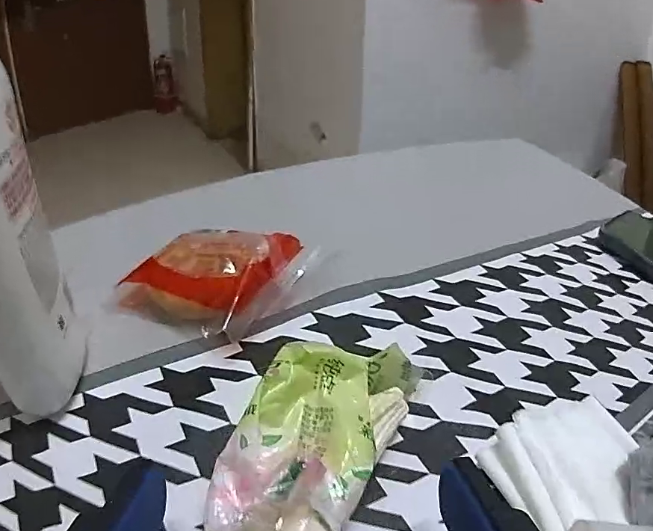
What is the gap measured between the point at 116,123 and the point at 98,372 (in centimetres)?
344.3

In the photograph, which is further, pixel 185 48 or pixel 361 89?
pixel 185 48

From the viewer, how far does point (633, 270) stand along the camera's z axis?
0.879 feet

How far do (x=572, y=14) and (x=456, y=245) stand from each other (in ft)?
5.421

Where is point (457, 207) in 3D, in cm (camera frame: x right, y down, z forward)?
(9.2, -4.2, 31.4)

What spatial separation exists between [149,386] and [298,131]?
1522 mm

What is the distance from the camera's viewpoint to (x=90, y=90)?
9.930 feet

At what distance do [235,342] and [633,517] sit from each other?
0.593ft

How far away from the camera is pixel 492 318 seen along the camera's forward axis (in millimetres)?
218

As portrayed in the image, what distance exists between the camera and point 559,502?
122mm

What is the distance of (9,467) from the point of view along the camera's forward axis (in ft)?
0.443

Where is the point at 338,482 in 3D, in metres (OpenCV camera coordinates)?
(0.004, 0.058, 0.114)

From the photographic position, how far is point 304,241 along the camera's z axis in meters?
0.265

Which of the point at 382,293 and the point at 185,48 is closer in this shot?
the point at 382,293

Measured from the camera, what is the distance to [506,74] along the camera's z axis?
1.362m

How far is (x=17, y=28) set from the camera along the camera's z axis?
8.111 ft

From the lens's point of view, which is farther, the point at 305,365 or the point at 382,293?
the point at 382,293

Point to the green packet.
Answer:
[309,458]
